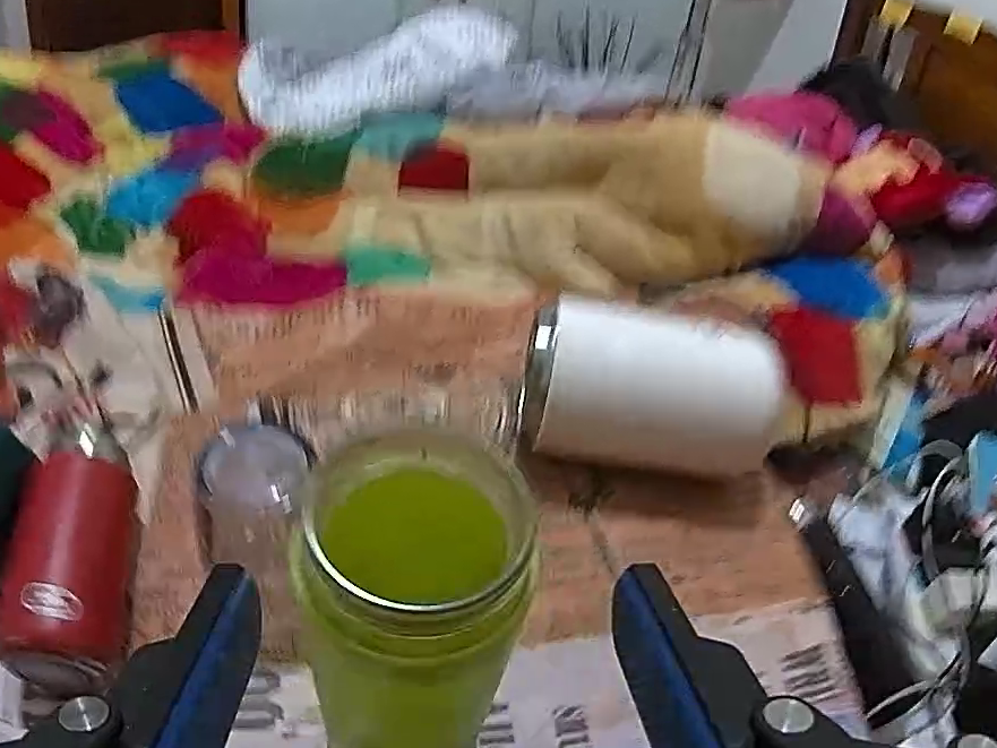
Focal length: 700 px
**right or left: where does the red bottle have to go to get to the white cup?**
right

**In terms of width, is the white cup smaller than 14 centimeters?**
yes

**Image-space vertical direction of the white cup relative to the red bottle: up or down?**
up

